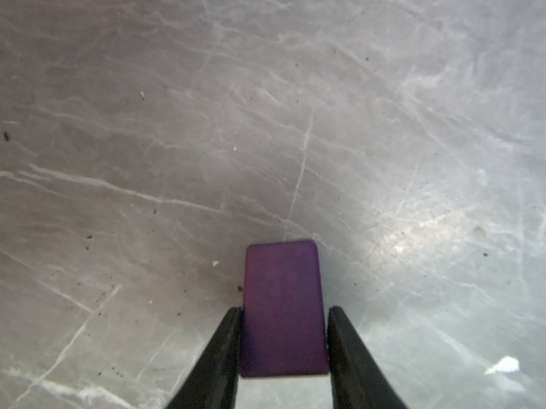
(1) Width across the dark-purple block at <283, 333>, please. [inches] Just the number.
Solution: 1.1
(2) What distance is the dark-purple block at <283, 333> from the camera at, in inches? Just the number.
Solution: 3.4
